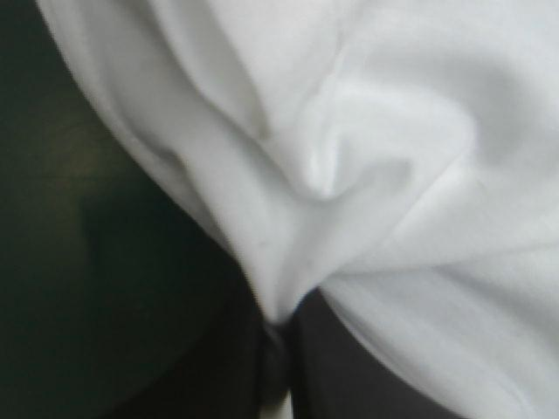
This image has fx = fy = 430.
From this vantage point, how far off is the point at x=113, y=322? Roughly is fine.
About 11 centimetres
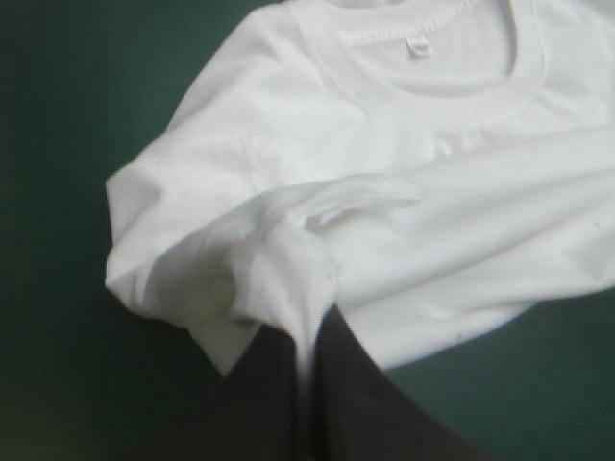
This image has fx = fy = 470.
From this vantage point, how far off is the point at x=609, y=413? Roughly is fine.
About 28 centimetres
